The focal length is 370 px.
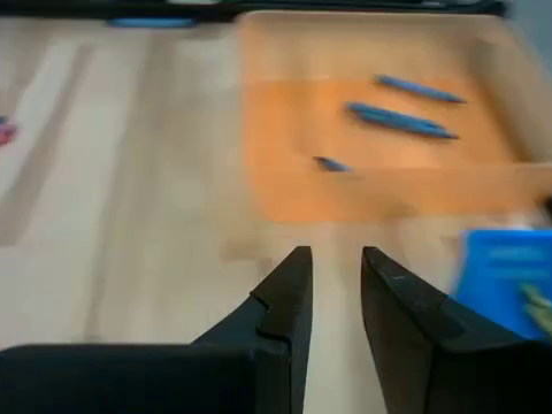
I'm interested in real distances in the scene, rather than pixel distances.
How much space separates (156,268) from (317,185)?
124 millimetres

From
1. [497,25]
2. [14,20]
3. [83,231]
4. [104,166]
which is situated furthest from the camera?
[14,20]

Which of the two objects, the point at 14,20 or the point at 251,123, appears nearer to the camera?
the point at 251,123

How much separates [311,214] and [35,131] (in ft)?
0.817

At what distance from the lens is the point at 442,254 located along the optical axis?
0.273m

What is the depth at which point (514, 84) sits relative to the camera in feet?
1.061

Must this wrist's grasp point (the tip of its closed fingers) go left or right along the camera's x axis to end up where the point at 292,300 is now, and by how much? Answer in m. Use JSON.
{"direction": "left", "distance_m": 0.017}

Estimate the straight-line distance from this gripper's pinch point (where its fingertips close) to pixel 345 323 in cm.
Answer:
15.1

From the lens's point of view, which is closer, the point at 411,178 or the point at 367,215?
the point at 411,178

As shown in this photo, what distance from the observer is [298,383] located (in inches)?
2.66

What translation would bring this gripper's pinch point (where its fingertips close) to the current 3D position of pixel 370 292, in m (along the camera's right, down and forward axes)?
(0.004, 0.004, -0.016)

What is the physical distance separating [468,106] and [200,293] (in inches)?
12.24

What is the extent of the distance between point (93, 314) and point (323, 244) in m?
0.159

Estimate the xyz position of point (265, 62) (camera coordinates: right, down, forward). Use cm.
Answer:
(-1.0, -14.2, 37.1)

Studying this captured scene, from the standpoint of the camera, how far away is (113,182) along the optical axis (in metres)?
0.307

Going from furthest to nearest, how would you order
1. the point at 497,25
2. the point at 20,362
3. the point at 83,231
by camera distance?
the point at 497,25, the point at 83,231, the point at 20,362

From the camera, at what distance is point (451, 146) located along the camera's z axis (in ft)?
1.090

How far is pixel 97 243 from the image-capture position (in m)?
0.277

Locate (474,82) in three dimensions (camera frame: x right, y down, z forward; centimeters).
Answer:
(20.9, -13.1, 37.5)

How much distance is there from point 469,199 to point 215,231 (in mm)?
195

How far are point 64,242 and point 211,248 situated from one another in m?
0.103

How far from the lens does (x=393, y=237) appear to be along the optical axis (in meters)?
0.281

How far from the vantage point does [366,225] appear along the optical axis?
11.28 inches

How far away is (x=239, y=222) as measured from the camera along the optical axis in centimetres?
28.8

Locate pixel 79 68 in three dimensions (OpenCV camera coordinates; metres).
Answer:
(-0.193, -0.137, 0.386)

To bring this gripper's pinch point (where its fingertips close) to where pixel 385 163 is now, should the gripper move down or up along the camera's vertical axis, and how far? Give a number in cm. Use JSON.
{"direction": "up", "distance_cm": 5.5}

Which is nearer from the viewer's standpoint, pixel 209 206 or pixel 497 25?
pixel 209 206
